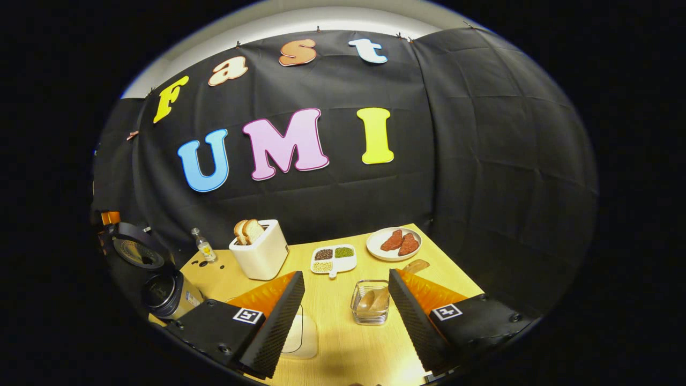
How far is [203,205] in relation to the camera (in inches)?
26.11

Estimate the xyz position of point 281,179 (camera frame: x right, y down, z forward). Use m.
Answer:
(-0.280, -0.086, 0.738)

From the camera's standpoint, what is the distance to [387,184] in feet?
2.83

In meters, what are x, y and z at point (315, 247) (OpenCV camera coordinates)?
(-0.119, 0.240, 0.681)

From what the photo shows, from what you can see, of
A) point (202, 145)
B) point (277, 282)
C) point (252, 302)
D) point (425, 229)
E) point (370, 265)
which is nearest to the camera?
point (252, 302)

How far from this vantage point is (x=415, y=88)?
79.1cm

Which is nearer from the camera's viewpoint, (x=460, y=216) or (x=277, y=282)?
(x=277, y=282)

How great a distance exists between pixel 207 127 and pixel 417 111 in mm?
1135

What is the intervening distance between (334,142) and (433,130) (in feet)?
2.03

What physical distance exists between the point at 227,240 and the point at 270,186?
1.391 feet

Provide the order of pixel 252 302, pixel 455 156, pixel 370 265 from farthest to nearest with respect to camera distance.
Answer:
pixel 455 156
pixel 370 265
pixel 252 302

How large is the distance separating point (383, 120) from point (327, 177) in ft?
1.44

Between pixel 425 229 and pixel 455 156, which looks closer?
pixel 455 156

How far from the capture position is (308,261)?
59.2 cm

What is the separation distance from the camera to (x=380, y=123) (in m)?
0.79

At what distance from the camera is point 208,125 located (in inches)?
22.75

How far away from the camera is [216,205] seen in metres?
0.68

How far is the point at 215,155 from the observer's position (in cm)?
62.9

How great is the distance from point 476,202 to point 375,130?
67.8 centimetres

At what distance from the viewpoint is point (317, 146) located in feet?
2.43

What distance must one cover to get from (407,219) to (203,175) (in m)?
1.12

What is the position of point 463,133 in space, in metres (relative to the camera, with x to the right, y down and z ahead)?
(0.639, -0.384, 0.700)

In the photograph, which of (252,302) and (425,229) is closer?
(252,302)
